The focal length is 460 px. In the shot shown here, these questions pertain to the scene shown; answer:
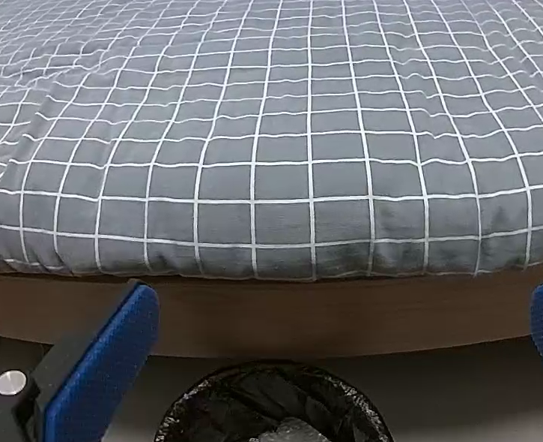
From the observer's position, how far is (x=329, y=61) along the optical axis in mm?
527

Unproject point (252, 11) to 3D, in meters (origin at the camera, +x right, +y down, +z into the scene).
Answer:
(-0.038, -0.321, 0.665)

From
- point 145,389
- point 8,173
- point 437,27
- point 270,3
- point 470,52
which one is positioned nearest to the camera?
point 8,173

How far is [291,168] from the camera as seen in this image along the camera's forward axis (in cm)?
39.7

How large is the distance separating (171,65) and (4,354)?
2.493ft

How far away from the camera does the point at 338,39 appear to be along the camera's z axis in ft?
1.859

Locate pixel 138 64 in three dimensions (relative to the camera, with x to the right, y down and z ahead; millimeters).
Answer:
(-182, -199, 569)

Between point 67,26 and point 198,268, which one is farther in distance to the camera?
point 67,26

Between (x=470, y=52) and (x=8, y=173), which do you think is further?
(x=470, y=52)

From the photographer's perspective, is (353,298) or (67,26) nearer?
(353,298)

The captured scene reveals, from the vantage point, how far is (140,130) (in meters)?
0.468

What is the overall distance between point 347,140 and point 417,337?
25.7 cm

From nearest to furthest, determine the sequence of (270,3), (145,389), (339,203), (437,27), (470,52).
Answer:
(339,203) < (470,52) < (437,27) < (270,3) < (145,389)

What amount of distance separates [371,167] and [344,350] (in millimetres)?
253

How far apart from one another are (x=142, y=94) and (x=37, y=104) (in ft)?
0.491

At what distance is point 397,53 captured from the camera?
53.1cm

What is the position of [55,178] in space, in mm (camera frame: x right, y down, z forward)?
(-218, -36, 426)

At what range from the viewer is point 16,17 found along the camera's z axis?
0.818 meters

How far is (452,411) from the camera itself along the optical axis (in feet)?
2.332

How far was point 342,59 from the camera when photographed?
52.7 cm

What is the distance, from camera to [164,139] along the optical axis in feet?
1.478

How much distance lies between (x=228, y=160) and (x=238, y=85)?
146mm

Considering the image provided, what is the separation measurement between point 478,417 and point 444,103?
557 millimetres
